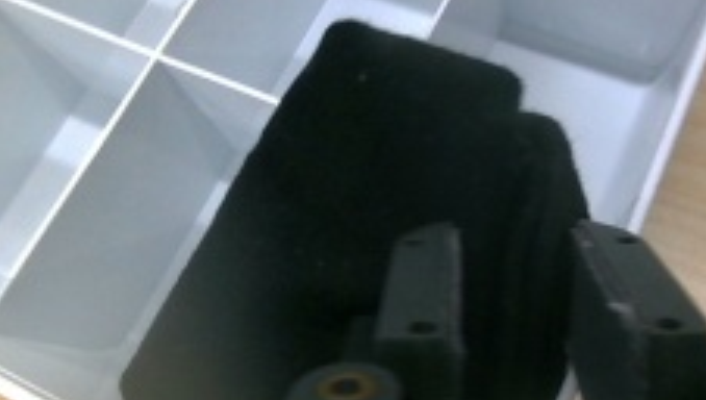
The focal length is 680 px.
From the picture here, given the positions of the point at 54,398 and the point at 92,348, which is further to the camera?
the point at 92,348

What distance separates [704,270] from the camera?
0.19 m

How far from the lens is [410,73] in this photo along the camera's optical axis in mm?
115

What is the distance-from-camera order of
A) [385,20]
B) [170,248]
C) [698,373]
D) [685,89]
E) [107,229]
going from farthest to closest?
[385,20], [170,248], [107,229], [685,89], [698,373]

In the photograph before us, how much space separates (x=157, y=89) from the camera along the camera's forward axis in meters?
0.19

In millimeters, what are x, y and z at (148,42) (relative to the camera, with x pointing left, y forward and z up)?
(71, 256, 55)

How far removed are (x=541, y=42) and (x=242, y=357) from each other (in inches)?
6.48

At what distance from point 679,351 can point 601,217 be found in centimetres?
13.9

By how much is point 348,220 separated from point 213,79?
84 mm

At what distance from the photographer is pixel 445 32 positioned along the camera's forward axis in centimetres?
17.8

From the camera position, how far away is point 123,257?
0.657 feet

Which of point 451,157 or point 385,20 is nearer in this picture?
point 451,157

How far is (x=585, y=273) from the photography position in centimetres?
8.6

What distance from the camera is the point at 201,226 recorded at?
22.4cm

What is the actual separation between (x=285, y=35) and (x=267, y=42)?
0.036 feet

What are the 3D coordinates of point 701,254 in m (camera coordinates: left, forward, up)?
(-0.104, 0.190, -0.016)

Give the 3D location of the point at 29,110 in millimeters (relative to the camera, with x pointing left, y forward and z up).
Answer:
(101, 234, 28)

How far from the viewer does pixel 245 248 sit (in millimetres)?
108

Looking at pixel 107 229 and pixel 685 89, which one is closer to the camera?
pixel 685 89

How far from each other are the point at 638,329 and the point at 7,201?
223 millimetres

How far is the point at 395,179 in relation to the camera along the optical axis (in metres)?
0.11

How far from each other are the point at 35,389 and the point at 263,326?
5.9cm

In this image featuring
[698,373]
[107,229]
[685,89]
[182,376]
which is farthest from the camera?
[107,229]
